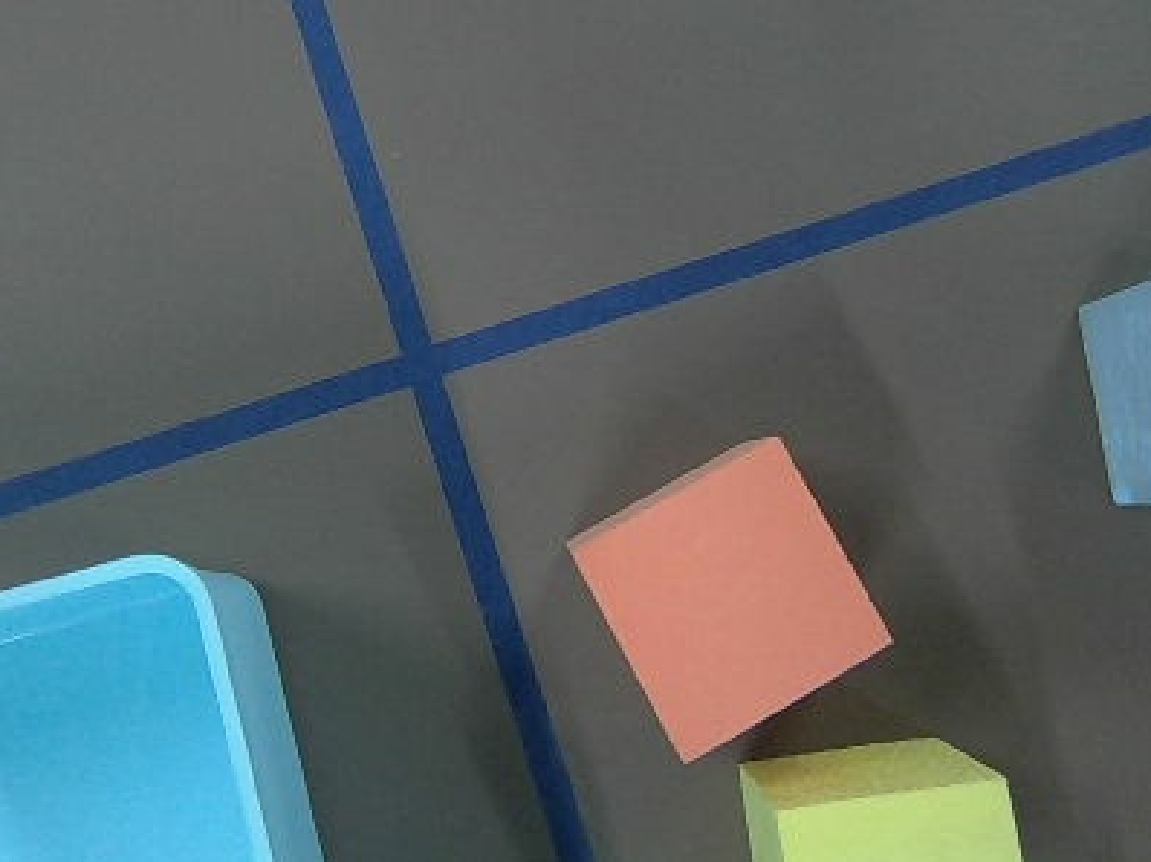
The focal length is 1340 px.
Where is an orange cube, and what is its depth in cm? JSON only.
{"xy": [730, 597], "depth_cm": 34.4}
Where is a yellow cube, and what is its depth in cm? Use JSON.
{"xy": [886, 857], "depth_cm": 33.2}
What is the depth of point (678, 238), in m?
0.416
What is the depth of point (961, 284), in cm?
41.7
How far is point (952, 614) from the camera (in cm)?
40.2
